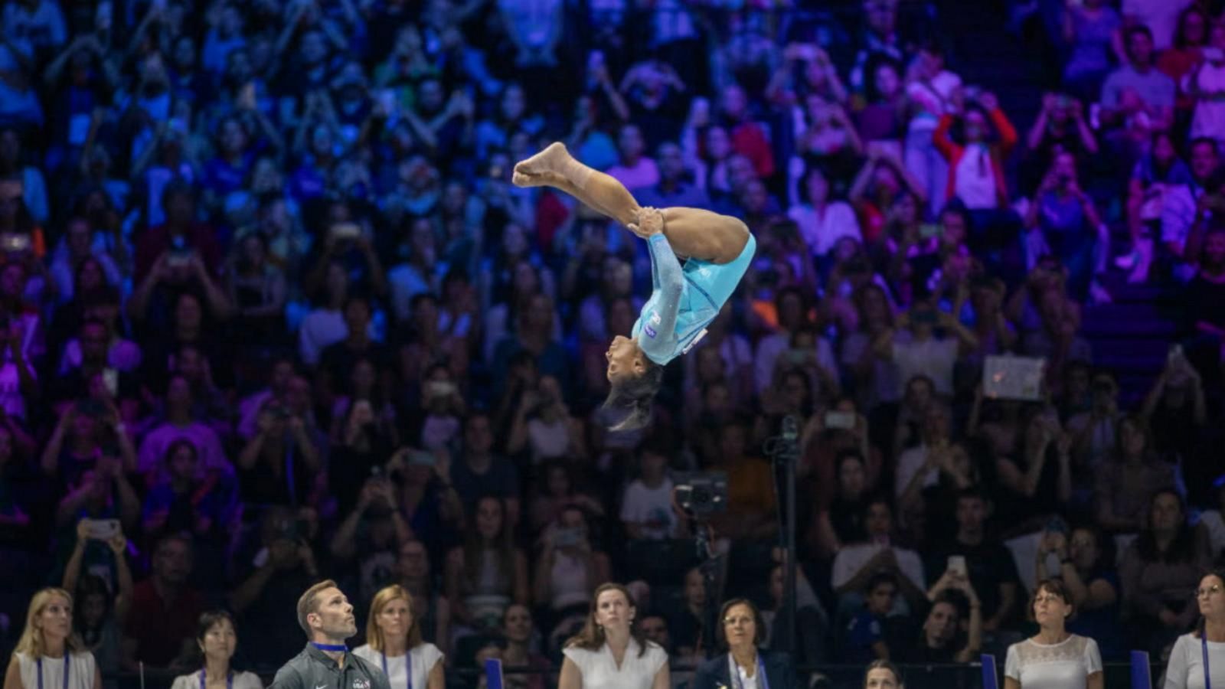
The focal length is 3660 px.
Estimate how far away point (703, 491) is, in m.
17.906
